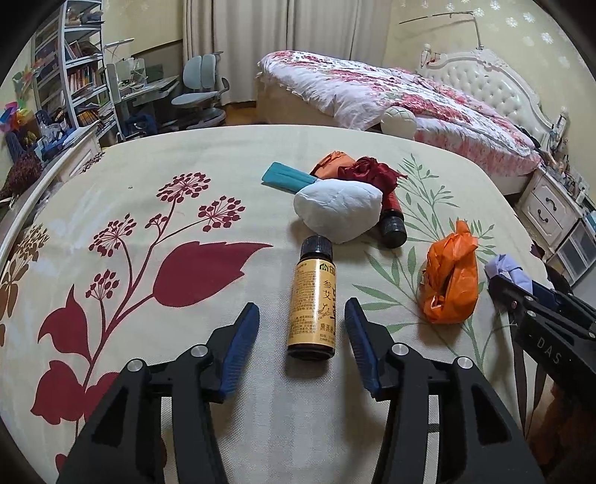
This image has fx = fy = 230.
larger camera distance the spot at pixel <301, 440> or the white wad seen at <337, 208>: the white wad seen at <337, 208>
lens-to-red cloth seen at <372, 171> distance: 16.5 cm
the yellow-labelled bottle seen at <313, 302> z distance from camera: 11.0 cm
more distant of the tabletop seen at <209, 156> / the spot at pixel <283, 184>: the tabletop seen at <209, 156>
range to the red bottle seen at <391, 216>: 15.9 cm
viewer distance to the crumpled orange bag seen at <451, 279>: 11.1 cm
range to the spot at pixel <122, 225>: 17.0 cm
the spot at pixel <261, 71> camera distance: 144.9 cm
